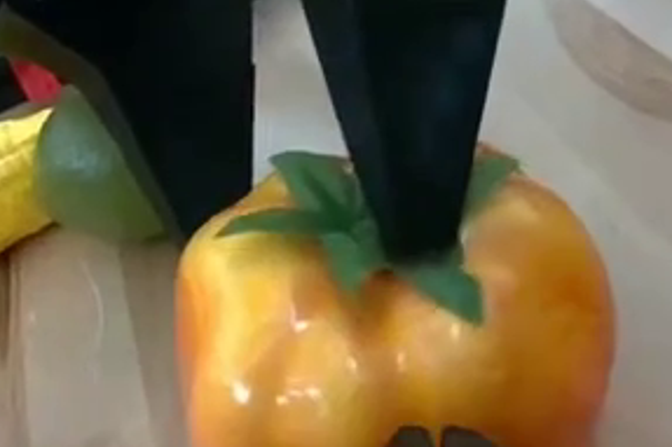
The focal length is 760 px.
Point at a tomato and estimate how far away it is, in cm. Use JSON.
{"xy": [321, 363], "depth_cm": 11.4}
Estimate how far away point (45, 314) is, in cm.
22.8
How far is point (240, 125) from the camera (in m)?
0.18
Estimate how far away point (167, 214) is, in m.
0.17
